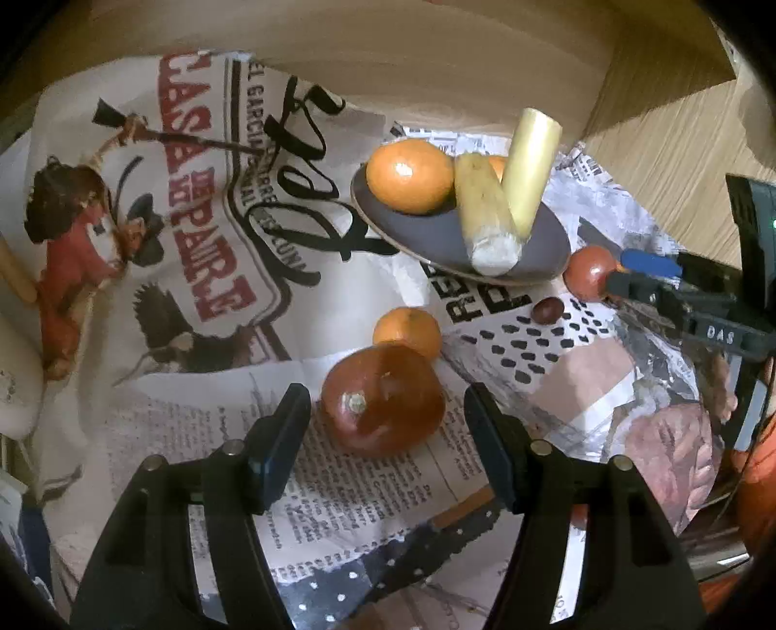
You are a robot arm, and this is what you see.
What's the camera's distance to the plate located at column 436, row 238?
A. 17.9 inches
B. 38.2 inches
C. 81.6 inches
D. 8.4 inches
D. 8.4 inches
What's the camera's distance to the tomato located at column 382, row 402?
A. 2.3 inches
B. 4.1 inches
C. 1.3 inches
B. 4.1 inches
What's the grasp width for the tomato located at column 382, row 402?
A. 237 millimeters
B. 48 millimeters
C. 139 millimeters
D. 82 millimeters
B. 48 millimeters
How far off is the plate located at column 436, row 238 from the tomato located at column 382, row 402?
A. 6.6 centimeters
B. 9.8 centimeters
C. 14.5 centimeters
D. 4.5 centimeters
C. 14.5 centimeters
